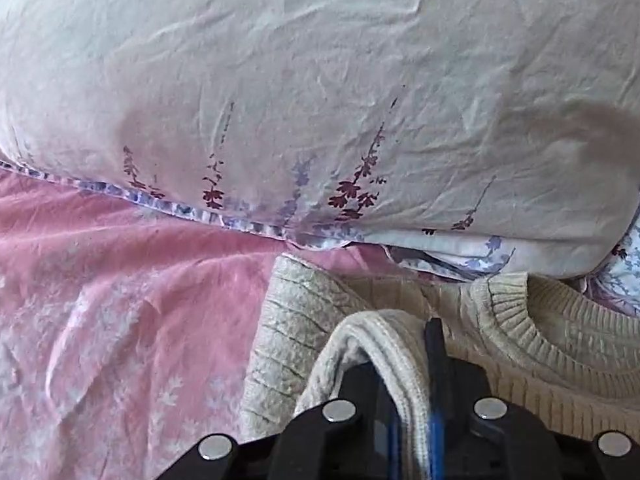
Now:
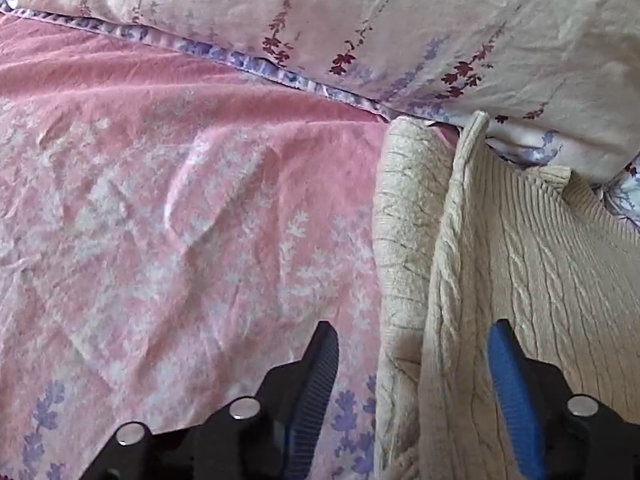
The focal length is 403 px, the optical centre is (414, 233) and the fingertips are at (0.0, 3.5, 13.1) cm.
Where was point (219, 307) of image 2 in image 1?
[89, 479]
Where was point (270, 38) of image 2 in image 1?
[133, 181]
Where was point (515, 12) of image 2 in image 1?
[392, 108]
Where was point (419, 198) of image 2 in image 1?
[291, 360]
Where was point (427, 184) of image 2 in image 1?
[304, 340]
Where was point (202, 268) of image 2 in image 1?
[75, 439]
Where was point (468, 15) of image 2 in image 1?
[330, 125]
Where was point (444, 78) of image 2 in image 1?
[331, 202]
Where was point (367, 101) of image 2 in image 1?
[269, 227]
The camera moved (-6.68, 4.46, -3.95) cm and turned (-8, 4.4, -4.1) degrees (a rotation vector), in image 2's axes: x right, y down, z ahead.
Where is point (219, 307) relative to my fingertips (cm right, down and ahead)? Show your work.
Same point in image 1: (89, 479)
Lens distortion: too large to triangulate
Estimated depth ≈ 13.6 cm
Right of the camera ≈ -7.3 cm
Down from the camera ≈ 2.8 cm
Offset = (right, down, depth) − fingertips = (-7.3, 2.8, 13.6) − (0.0, 3.5, 13.1) = (-7.3, -0.7, 0.5) cm
Would closing now pinch that exact spot? no
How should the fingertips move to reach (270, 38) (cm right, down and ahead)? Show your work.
Same point in image 1: (133, 181)
Lens distortion: too large to triangulate
Estimated depth ≈ 17.8 cm
Right of the camera ≈ -7.3 cm
Down from the camera ≈ -9.9 cm
Offset = (right, down, depth) − fingertips = (-7.3, -9.9, 17.8) − (0.0, 3.5, 13.1) = (-7.3, -13.4, 4.7) cm
Would closing now pinch that exact spot? no
